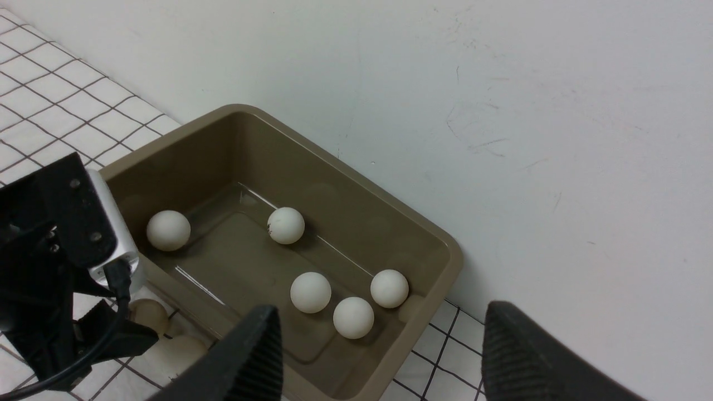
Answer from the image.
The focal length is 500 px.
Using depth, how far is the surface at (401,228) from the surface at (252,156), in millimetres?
188 millimetres
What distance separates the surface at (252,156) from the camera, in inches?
22.3 inches
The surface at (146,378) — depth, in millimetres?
422 millimetres
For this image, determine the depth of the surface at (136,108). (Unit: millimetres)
630 millimetres
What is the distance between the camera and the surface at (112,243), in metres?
0.300 metres
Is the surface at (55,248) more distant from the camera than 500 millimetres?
no
